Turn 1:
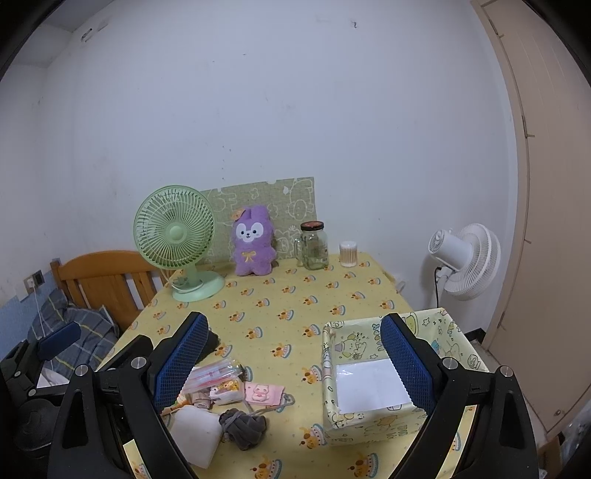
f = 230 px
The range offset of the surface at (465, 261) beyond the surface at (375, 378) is 12.7 inches.
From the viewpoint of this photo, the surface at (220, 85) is 23.0 inches away.
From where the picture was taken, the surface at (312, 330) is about 17.2 inches away.
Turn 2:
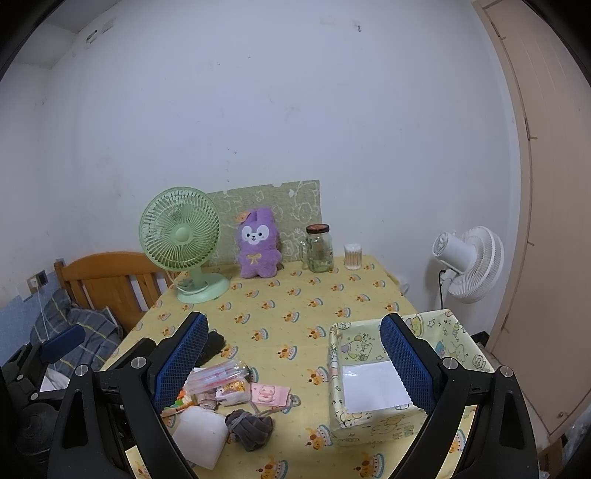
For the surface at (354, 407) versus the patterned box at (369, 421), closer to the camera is the patterned box at (369, 421).
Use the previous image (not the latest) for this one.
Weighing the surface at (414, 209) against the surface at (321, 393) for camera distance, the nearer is the surface at (321, 393).
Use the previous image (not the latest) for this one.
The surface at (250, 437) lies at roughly 8.0 inches from the camera.
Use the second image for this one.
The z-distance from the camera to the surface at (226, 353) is 15.7 inches.
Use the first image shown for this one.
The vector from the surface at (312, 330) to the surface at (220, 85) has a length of 31.1 inches.
